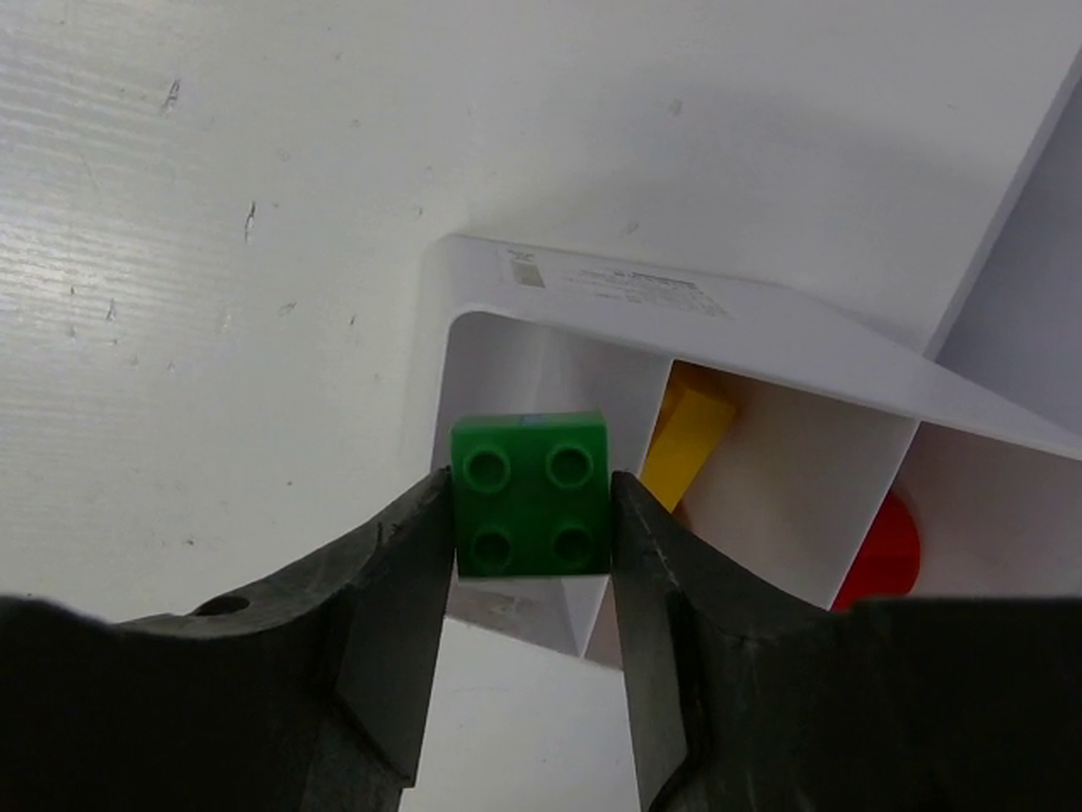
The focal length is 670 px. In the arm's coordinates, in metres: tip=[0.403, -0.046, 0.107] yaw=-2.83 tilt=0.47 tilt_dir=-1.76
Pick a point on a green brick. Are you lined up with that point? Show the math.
Green brick: pixel (531, 472)
Where the gripper would land: (530, 484)
Error right in the picture: about -0.003 m
Error up in the picture: about 0.013 m
Picture right, in the arm's axes = (cos(yaw), sin(yaw)) = (cos(-2.83), sin(-2.83)) = (-0.952, -0.307)
Picture up, in the arm's axes = (-sin(yaw), cos(yaw)) = (0.307, -0.952)
Move = error right * picture right + error up * picture up = -0.003 * (-0.952, -0.307) + 0.013 * (0.307, -0.952) = (0.007, -0.011) m
Target = tip + move = (0.403, -0.046) + (0.007, -0.011) = (0.410, -0.057) m
Distance to move = sqrt(0.007^2 + (-0.011)^2) = 0.013 m
Lined up (within 0.02 m)? 0.013 < 0.02, so yes
